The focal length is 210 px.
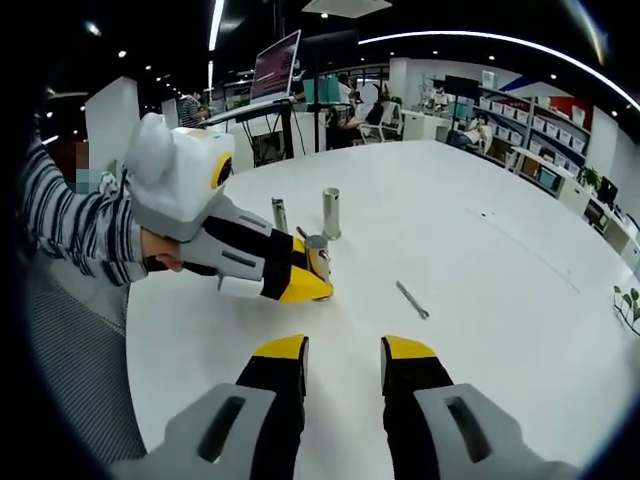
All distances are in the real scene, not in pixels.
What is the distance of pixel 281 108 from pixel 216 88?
4364 mm

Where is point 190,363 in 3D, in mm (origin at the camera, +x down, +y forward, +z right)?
(108, 138, -129)

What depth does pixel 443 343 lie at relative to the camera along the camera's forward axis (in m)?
0.157

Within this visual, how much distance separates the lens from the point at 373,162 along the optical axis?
1.729 ft

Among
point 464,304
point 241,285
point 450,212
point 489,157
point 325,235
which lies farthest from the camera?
point 489,157

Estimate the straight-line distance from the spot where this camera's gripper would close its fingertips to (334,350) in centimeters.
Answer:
4.4

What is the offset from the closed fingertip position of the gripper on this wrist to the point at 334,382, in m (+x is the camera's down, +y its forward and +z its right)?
(0.044, 0.013, -0.002)

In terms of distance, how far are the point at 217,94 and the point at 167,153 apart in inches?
194.24

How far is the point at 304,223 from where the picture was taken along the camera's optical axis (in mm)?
303

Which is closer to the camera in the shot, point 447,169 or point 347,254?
point 347,254

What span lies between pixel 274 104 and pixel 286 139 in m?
0.290

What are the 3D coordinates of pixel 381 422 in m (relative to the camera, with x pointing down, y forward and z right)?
(0.128, 0.110, 0.036)

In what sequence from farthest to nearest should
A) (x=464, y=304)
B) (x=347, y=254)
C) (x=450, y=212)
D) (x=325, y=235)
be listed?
1. (x=450, y=212)
2. (x=325, y=235)
3. (x=347, y=254)
4. (x=464, y=304)

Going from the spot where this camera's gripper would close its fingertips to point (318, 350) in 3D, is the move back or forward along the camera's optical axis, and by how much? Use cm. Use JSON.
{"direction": "forward", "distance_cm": 3.5}

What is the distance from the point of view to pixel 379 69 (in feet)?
13.179

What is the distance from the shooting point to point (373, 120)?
2186 millimetres

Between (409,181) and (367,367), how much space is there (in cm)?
39.7

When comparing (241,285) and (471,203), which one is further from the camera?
(471,203)

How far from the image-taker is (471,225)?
30.1 cm

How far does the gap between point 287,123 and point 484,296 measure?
0.824 metres

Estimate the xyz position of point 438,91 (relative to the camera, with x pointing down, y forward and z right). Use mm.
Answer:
(-3217, 3159, 2222)

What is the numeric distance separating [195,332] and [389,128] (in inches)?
147.12

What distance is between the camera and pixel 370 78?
4182 millimetres

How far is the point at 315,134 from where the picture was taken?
67.71 inches

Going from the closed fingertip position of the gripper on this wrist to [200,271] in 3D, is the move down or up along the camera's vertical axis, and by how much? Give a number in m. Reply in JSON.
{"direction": "up", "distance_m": 0.043}

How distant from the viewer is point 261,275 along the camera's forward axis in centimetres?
14.4

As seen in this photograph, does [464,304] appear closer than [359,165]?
Yes
